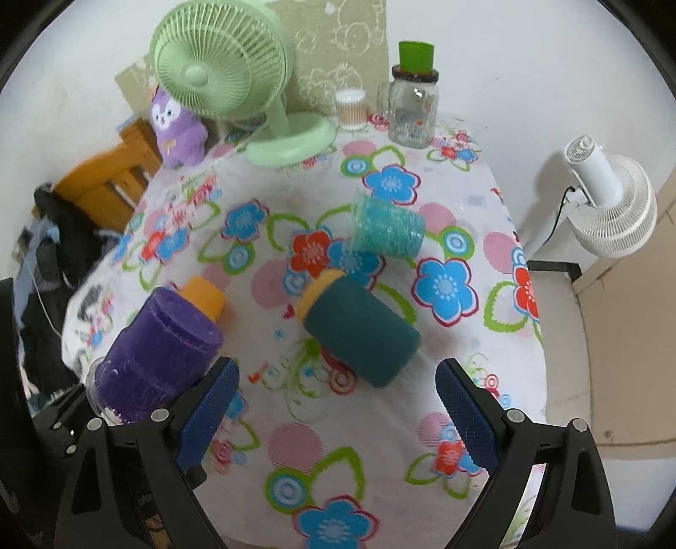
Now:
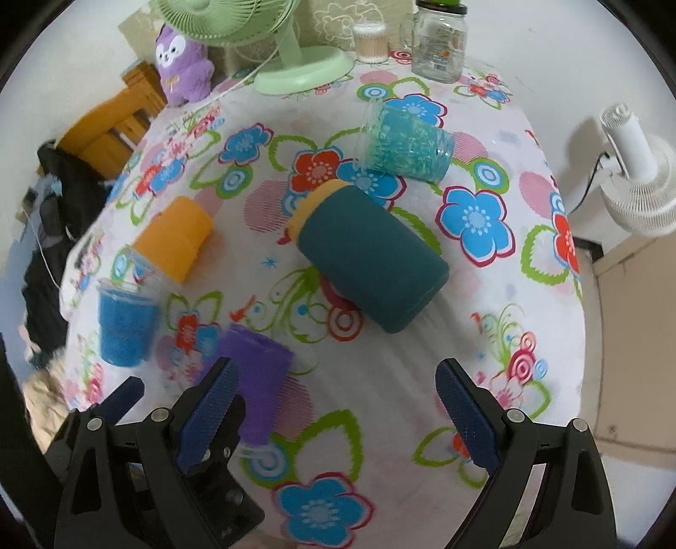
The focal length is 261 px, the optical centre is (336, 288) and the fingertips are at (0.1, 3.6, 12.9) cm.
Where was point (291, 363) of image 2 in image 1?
[302, 414]
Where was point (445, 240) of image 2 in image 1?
[419, 308]
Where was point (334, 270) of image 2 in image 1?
[334, 343]
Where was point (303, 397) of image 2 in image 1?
[313, 439]
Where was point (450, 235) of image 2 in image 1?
[423, 303]
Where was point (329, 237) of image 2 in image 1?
[330, 318]
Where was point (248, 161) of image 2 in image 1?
[249, 239]
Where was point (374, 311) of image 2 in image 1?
[365, 373]
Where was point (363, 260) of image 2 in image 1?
[355, 338]
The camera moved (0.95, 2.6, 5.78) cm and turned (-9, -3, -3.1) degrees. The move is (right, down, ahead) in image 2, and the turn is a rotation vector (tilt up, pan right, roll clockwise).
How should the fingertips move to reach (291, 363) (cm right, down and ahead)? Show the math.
Same point in image 1: (302, 414)
Lens distortion: too large to triangulate
Estimated depth ≈ 20.1 cm
Right of the camera ≈ -3.5 cm
Down from the camera ≈ 6.0 cm
Offset = (right, down, depth) - fingertips = (-3.5, 6.0, 20.1) - (0.1, 3.6, 12.9) = (-3.6, 2.4, 7.2) cm
Between the fingers? no
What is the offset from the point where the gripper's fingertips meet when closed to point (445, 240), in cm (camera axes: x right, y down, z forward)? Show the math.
Same point in image 1: (419, 308)
Lens distortion: too large to triangulate
Estimated depth ≈ 21.0 cm
Right of the camera ≈ 9.5 cm
Down from the camera ≈ -4.2 cm
Offset = (right, down, depth) - fingertips = (9.5, -4.2, 21.0) - (0.1, 3.6, 12.9) = (9.4, -7.8, 8.1) cm
Between the fingers? no
